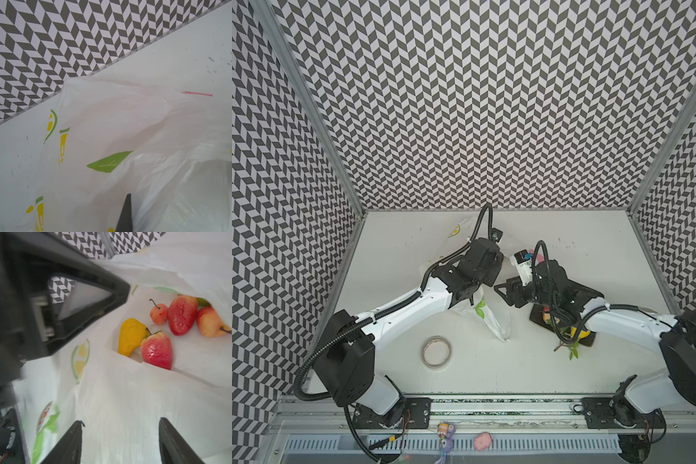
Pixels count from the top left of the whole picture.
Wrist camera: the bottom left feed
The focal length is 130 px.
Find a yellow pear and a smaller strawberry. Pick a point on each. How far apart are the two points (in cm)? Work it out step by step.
Yellow pear: at (131, 336), depth ~ 28.4 cm
Smaller strawberry: at (157, 350), depth ~ 23.9 cm
Difference across the image ~ 4.8 cm
Depth difference = 28.4 - 23.9 = 4.5 cm
Straight-line distance = sqrt(difference across the image**2 + depth difference**2) = sqrt(4.8**2 + 4.5**2) = 6.6 cm
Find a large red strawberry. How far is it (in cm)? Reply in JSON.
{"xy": [182, 314], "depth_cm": 24.5}
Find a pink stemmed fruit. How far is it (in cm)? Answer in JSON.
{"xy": [210, 322], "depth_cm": 21.9}
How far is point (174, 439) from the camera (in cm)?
7.1
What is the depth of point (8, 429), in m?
0.362
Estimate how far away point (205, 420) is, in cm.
18.3
